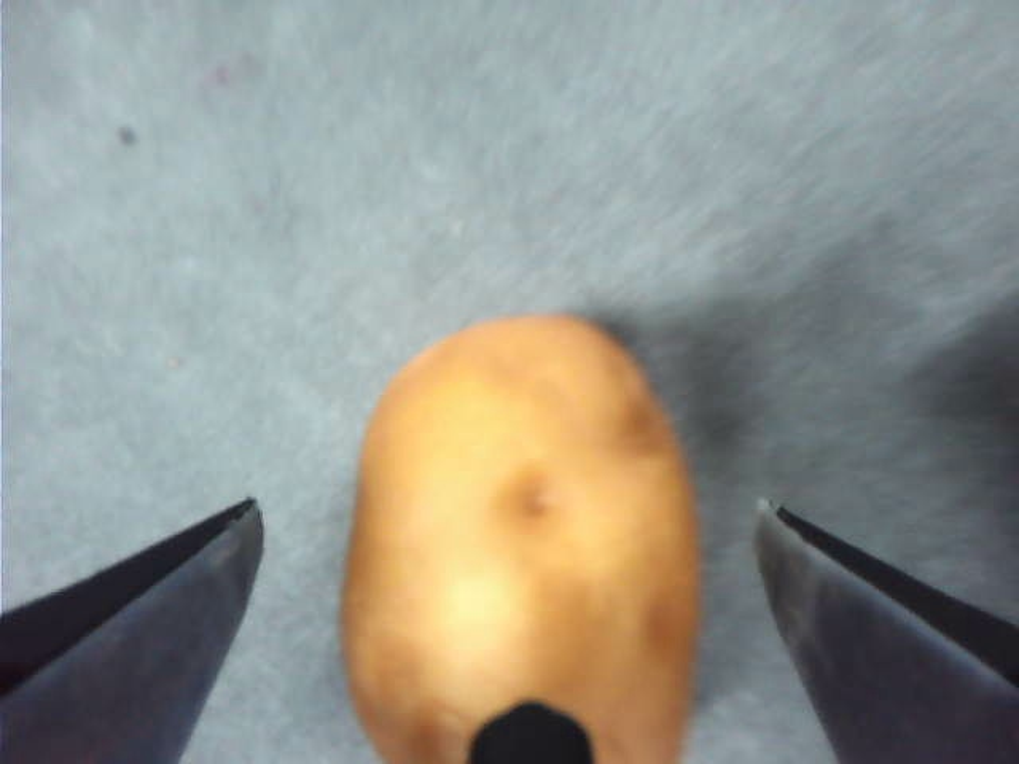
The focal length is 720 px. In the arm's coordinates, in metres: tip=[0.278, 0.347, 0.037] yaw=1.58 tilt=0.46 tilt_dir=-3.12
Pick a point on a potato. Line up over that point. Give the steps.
Potato: at (521, 557)
Spot straight below the gripper: (522, 518)
Error right in the image ≈ -0.001 m
Error up in the image ≈ -0.003 m
Image right, in the arm's axes = (cos(yaw), sin(yaw)) = (cos(1.58), sin(1.58)) = (-0.009, 1.000)
Image up, in the arm's axes = (-sin(yaw), cos(yaw)) = (-1.000, -0.009)
Move = error right × image right + error up × image up = -0.001 × (-0.009, 1.000) + (-0.003) × (-1.000, -0.009) = (0.003, -0.001) m
New position = tip + move = (0.278, 0.347) + (0.003, -0.001) = (0.281, 0.346) m
Distance to move = √(0.003² + (-0.001)²) = 0.003 m
Lined up already (within 0.02 m)? 0.003 < 0.02, so yes
